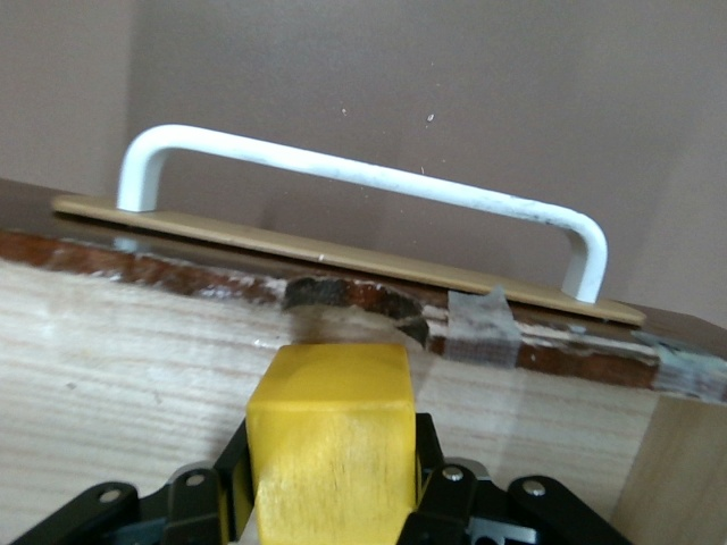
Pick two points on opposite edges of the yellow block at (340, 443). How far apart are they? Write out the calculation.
Real span ~ 4.9 cm
Endpoints: (249, 445), (415, 443)
Span in pixels = sqrt((415 - 249)**2 + (445 - 443)**2) = 166 px
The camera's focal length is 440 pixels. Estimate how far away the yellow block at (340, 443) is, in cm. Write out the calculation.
Distance from the camera = focal length * real span / span in pixels = 440 * 4.9 / 166 = 13.0 cm
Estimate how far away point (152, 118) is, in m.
0.270
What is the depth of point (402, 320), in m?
0.126
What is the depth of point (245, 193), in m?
0.285
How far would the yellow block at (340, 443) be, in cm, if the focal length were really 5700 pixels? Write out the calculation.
Distance from the camera = focal length * real span / span in pixels = 5700 * 4.9 / 166 = 168.3 cm
